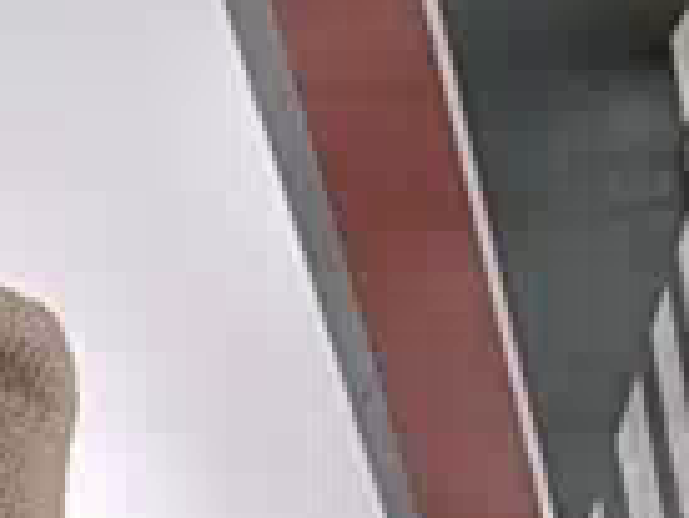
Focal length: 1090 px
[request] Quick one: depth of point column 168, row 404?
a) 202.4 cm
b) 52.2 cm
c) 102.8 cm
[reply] b)
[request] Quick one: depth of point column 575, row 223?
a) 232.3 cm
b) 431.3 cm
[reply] b)
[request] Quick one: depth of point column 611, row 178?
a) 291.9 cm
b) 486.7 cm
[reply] b)
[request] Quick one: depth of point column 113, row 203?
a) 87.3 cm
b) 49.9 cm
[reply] b)
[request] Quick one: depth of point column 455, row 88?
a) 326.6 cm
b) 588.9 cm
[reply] a)
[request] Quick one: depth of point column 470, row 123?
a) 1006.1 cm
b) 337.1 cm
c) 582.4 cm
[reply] b)
